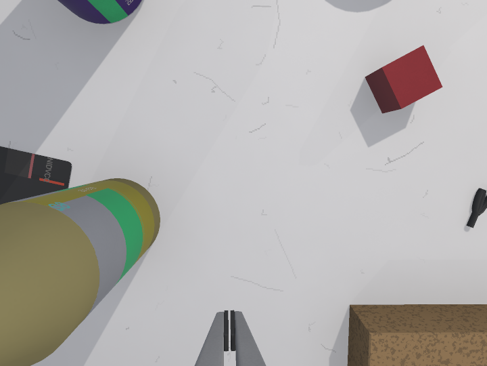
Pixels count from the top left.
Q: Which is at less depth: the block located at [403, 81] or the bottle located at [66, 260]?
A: The bottle.
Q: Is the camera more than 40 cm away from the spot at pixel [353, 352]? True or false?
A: False.
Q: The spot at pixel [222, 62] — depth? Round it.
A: 20 cm.
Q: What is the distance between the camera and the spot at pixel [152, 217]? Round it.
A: 20 cm.
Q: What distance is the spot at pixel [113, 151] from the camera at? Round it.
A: 21 cm.
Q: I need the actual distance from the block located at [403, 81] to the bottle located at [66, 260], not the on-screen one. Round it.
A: 18 cm.
